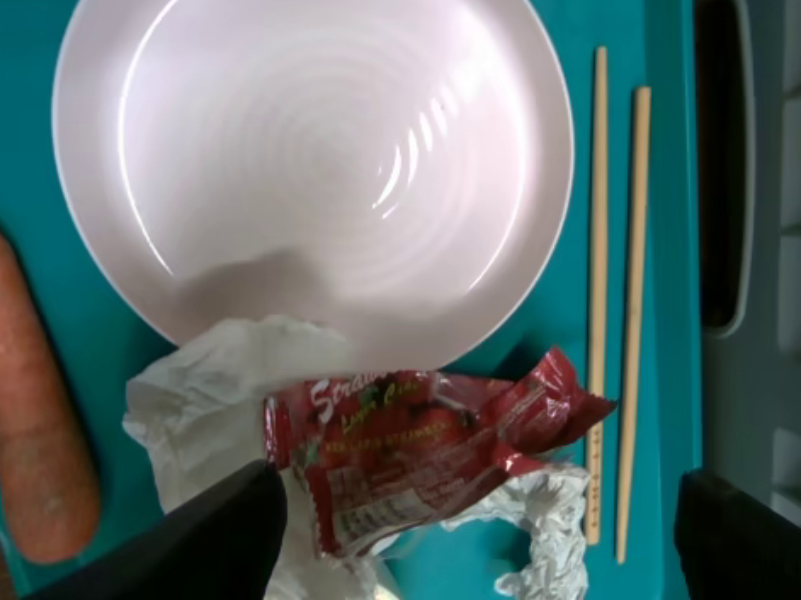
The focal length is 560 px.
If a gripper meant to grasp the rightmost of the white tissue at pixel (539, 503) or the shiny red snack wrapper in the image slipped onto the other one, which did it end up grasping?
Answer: the shiny red snack wrapper
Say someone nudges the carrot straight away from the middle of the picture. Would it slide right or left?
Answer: left
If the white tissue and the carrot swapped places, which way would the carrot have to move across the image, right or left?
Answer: right
